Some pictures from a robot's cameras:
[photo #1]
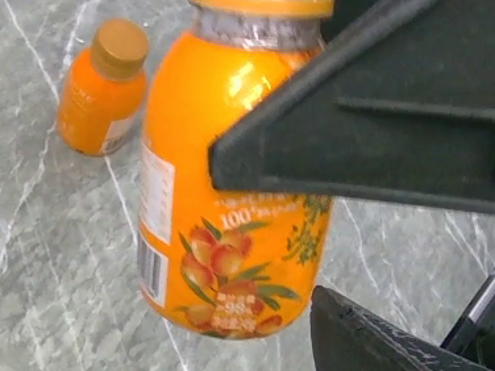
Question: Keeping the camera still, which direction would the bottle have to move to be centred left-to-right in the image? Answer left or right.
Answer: right

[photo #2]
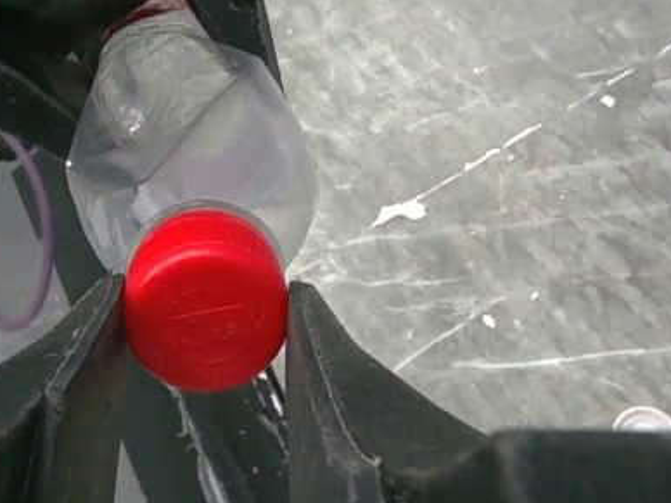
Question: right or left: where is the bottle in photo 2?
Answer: left

